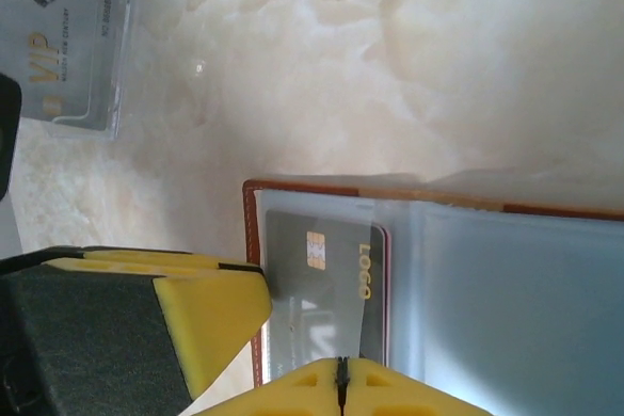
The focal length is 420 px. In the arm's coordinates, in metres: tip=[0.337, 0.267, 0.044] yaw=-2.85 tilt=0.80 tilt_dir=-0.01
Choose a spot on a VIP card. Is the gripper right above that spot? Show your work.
VIP card: pixel (64, 48)
Spot straight below the gripper: (418, 334)
Offset right in the image ≈ -0.196 m
Offset up in the image ≈ 0.092 m
Image right, in the arm's axes = (cos(yaw), sin(yaw)) = (cos(-2.85), sin(-2.85)) = (-0.958, -0.287)
Image up, in the arm's axes = (-sin(yaw), cos(yaw)) = (0.287, -0.958)
Move = offset right · image right + offset up · image up = -0.196 · (-0.958, -0.287) + 0.092 · (0.287, -0.958) = (0.214, -0.032) m
Target = tip + move = (0.337, 0.267) + (0.214, -0.032) = (0.551, 0.235) m
Distance to move = √(0.214² + (-0.032)²) = 0.216 m
Lined up (within 0.02 m)? 0.216 ≥ 0.02, so no
